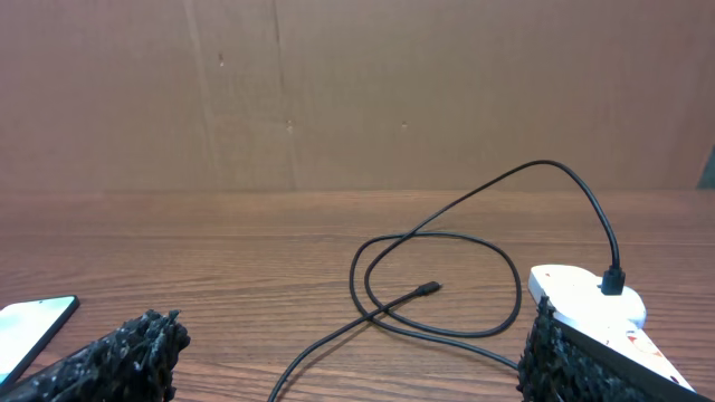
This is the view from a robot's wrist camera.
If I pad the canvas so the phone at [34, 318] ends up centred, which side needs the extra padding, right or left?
left
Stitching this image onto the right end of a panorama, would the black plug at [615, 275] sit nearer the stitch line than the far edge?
no
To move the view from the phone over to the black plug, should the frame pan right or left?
right
